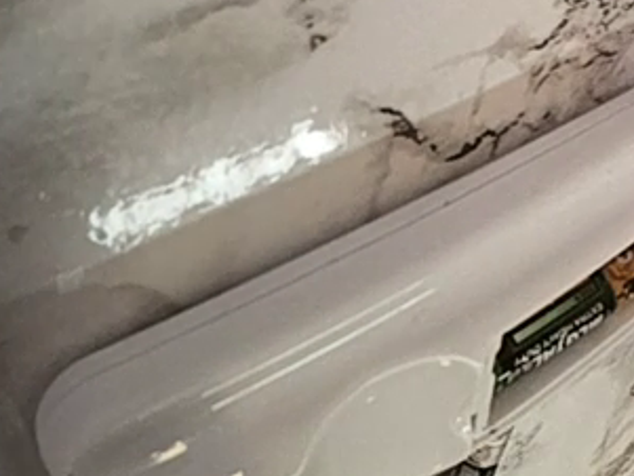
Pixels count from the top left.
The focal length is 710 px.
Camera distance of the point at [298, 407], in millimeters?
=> 81 mm
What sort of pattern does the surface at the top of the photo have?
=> Marble-like, with dark veins
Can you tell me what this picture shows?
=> It is a close-up of a light-coloured, rounded plastic object with a dark battery visible in an opening on its right, set against a shiny marble-look surface with a bright reflection.
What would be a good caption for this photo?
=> A pale, glossy plastic object with a battery showing in its opening, resting on a marbled surface.
